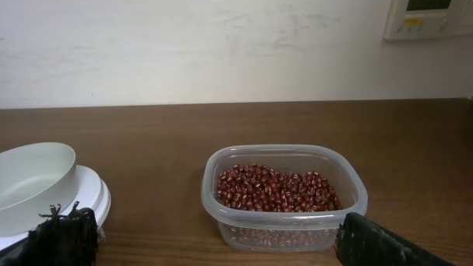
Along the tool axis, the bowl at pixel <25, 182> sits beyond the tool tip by 8 in.
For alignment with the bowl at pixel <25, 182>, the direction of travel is left.
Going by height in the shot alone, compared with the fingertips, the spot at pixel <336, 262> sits lower.
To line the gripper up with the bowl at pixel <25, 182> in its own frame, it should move 10 in to the left and 5 in down.
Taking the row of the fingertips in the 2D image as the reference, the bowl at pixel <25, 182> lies above it.
